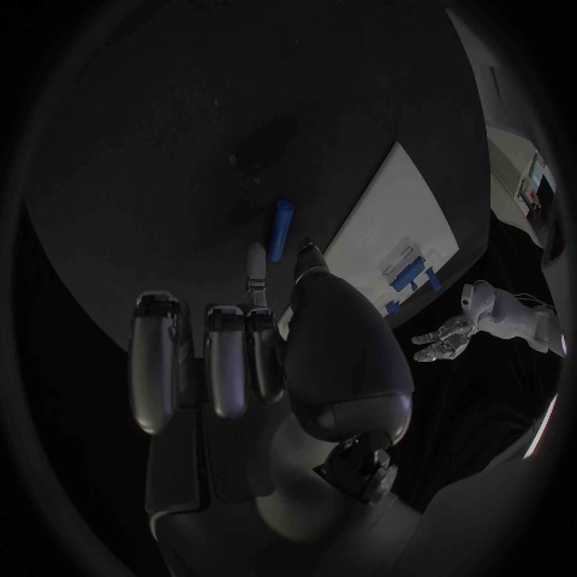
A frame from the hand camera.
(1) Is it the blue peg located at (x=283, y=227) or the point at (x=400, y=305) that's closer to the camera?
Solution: The blue peg located at (x=283, y=227)
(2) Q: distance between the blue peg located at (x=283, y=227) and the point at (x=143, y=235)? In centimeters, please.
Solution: About 12.0 centimeters
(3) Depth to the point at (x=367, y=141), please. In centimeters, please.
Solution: About 9.0 centimeters
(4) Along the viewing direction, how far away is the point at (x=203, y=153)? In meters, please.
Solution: About 0.080 meters
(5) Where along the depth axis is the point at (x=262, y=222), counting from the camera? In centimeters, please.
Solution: About 12.8 centimeters
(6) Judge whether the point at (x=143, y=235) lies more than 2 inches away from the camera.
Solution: Yes
